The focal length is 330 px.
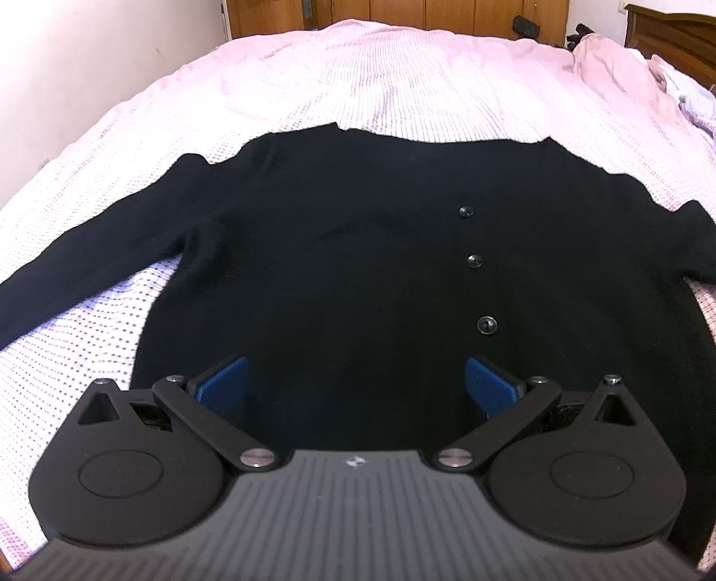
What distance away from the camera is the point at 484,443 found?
0.064 meters

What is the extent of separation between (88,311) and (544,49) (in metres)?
1.591

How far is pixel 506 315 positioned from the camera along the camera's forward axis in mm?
191

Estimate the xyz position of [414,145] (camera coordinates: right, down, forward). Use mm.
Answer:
(55, -144, 329)

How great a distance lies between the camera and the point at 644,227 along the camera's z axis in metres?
0.228

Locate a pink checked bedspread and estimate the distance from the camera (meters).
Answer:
(402, 90), 0.478 meters

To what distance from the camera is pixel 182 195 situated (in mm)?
277

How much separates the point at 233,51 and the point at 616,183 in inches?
45.97

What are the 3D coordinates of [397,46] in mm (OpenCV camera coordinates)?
(96, -646, 745)

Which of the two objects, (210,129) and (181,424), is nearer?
(181,424)

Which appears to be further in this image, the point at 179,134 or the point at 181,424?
the point at 179,134

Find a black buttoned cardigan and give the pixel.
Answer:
(339,267)

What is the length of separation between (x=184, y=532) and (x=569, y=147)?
0.493 meters

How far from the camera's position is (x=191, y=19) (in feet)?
5.696

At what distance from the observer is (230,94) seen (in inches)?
19.51

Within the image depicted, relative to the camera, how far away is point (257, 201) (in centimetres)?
26.6

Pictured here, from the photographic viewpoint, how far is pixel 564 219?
24.0 cm

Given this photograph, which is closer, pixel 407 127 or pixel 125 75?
pixel 407 127

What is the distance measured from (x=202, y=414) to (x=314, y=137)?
328 millimetres
